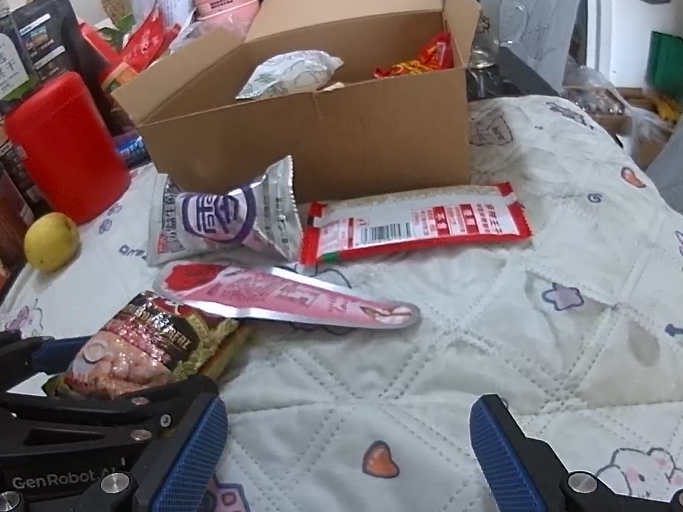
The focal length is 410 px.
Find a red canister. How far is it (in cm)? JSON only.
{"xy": [70, 156], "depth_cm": 32.5}
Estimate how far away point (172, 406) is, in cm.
14.3
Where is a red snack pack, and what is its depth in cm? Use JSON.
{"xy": [448, 216], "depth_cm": 23.6}
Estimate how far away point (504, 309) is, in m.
0.19
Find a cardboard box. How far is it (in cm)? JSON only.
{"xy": [370, 5], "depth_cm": 37.8}
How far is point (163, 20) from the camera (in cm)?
45.7
